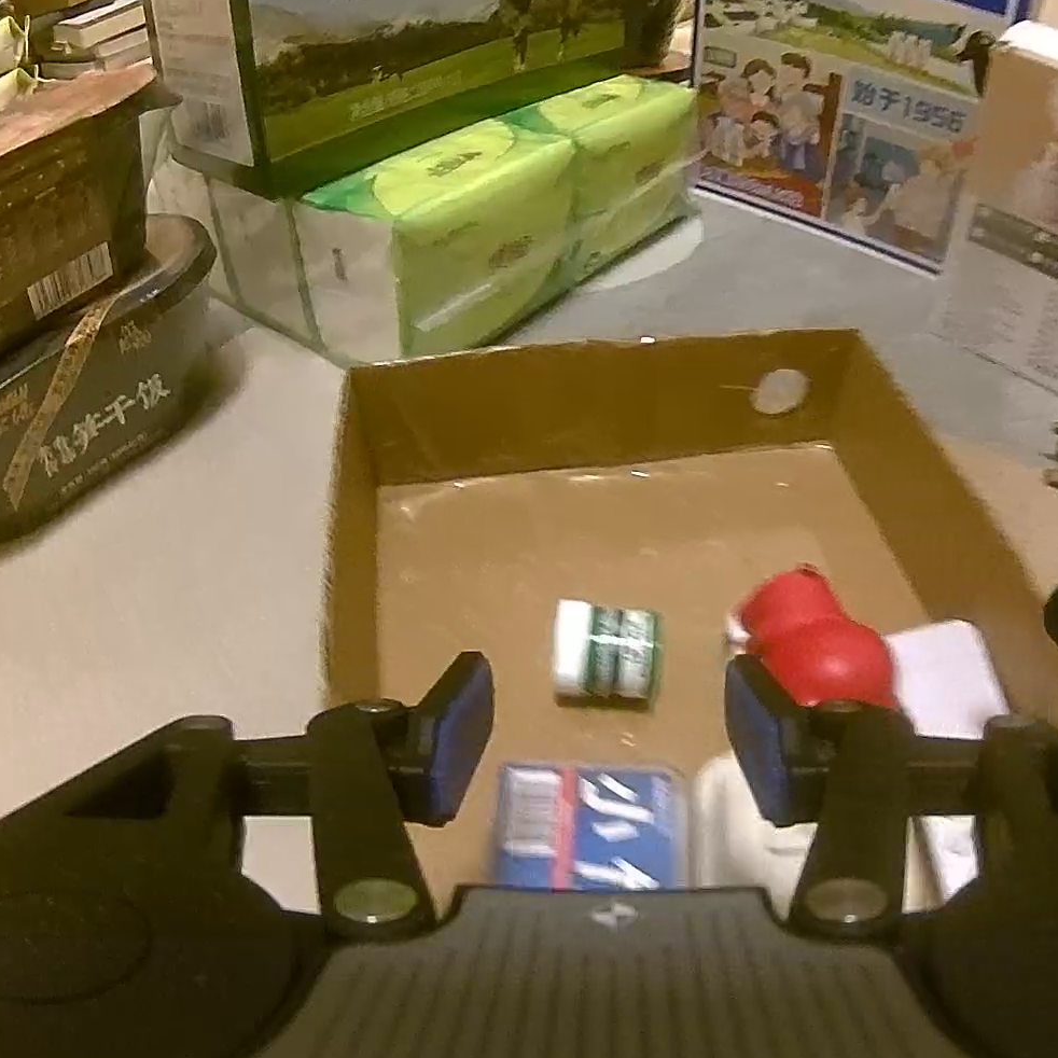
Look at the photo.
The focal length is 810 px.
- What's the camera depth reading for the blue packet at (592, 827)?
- approximately 19.7 centimetres
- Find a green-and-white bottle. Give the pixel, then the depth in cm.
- (608, 666), 24.7 centimetres
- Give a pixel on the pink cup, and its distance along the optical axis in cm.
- The camera can't see the pink cup from here.
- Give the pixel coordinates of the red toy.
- (812, 650)
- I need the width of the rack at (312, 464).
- This photo doesn't show any rack.
